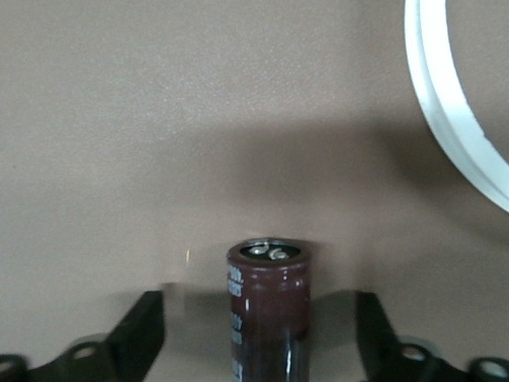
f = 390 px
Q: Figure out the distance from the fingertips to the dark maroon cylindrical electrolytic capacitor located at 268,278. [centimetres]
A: 4.5 centimetres
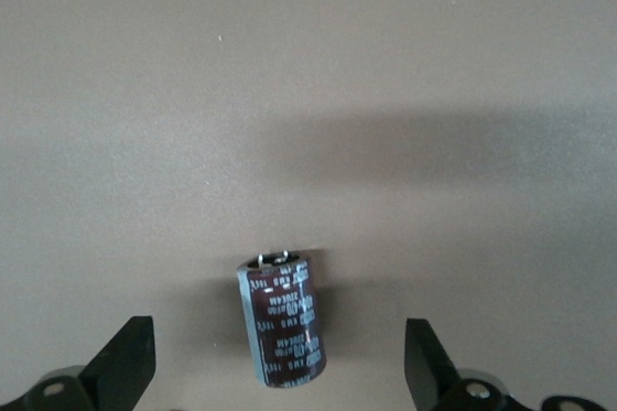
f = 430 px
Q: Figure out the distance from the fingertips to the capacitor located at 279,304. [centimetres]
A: 1.7 centimetres
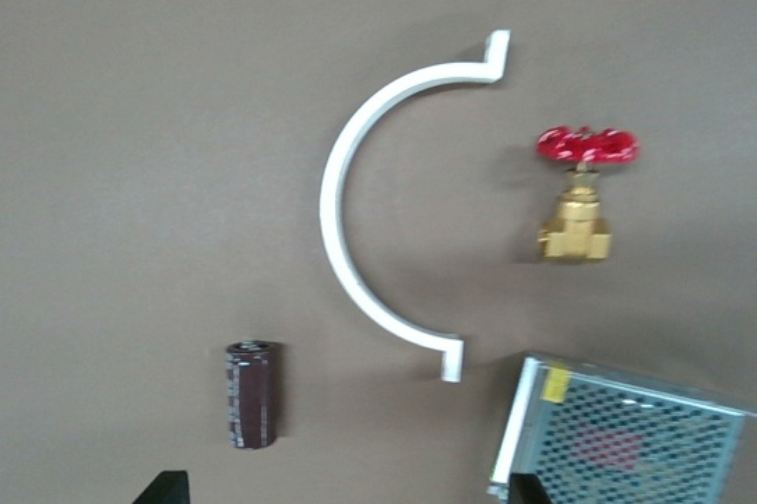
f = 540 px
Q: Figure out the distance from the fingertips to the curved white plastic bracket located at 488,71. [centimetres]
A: 23.5 centimetres
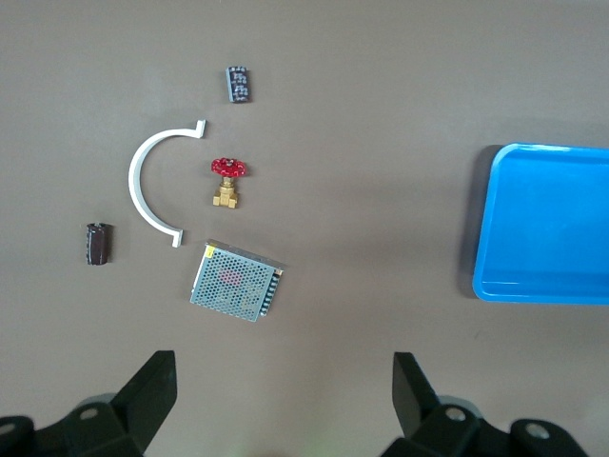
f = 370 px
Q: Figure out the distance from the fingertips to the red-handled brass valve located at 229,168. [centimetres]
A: 41.7 centimetres
